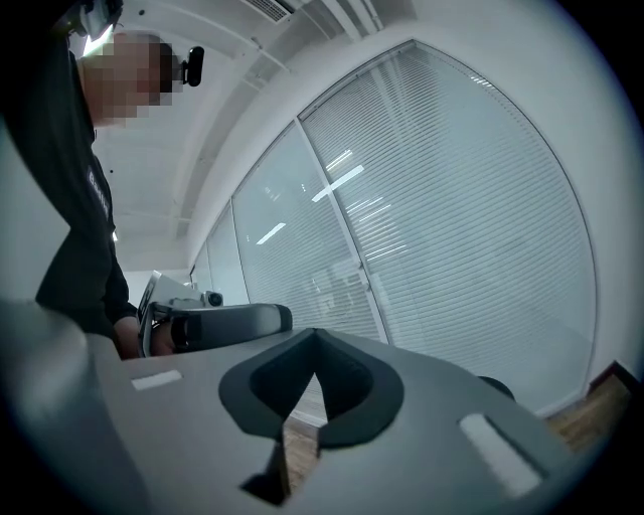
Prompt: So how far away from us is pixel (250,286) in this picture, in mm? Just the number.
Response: 1300

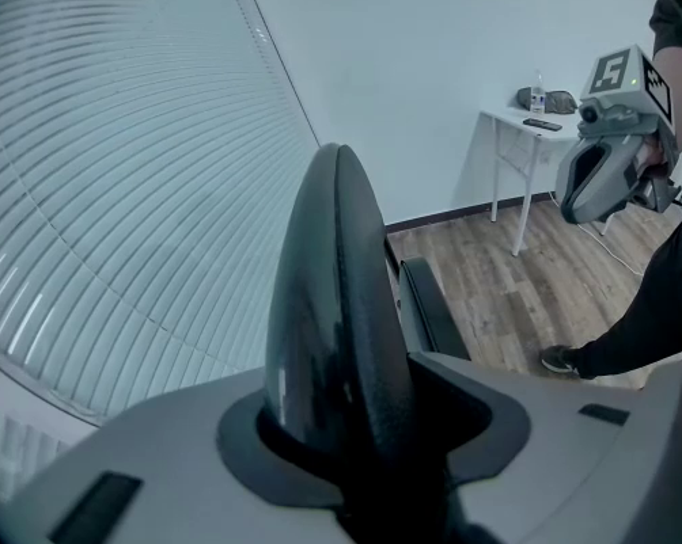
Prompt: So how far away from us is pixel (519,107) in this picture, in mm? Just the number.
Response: 718

